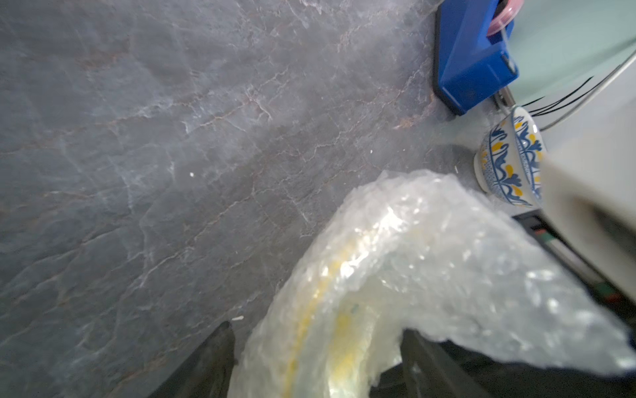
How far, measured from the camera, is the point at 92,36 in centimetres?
9.8

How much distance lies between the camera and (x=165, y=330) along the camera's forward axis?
0.314 feet

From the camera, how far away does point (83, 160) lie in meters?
0.090

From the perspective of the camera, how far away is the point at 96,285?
0.284 ft

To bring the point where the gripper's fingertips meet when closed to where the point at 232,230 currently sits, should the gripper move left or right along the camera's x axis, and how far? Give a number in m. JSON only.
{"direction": "left", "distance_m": 0.044}

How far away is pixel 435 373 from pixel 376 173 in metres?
0.140

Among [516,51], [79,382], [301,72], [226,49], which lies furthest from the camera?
[516,51]

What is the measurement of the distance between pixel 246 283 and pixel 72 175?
8.4 cm

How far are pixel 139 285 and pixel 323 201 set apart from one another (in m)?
0.105

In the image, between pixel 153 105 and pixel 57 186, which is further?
pixel 153 105

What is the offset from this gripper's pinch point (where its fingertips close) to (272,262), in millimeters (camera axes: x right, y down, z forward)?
(-25, -17, 31)

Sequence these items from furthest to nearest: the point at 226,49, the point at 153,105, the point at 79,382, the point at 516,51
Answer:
the point at 516,51 → the point at 226,49 → the point at 153,105 → the point at 79,382

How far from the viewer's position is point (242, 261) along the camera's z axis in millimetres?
118

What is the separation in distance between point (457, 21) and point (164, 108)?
0.339 metres

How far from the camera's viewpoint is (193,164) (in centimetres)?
11.2

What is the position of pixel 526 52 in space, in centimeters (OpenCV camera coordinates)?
(29.5, -19.4, 31.0)

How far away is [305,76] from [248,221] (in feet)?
0.349

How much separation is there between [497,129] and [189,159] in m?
0.318

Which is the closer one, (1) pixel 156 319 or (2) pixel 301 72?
(1) pixel 156 319

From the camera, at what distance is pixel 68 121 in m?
0.090

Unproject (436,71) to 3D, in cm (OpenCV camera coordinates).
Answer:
(14.6, -14.6, 26.8)

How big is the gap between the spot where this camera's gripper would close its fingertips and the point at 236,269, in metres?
0.049

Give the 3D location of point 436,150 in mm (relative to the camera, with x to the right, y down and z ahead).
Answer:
(136, -53, 250)

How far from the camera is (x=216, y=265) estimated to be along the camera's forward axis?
0.364 feet

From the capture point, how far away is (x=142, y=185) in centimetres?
9.9

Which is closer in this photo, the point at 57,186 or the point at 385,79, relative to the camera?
the point at 57,186
